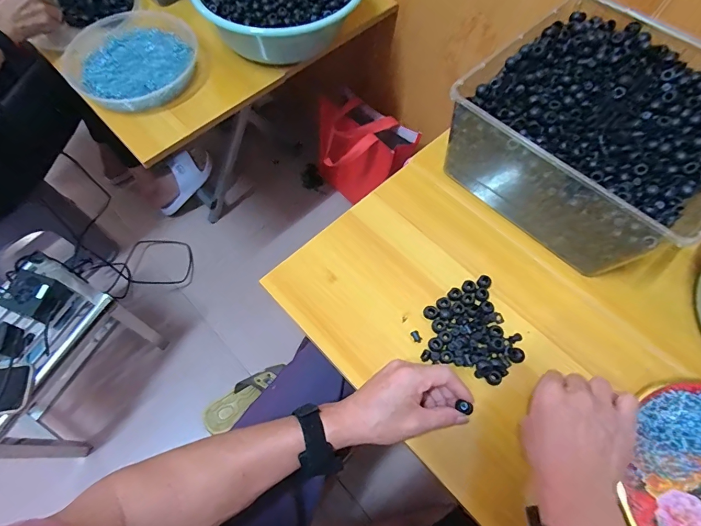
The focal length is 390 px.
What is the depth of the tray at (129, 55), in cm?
71.3
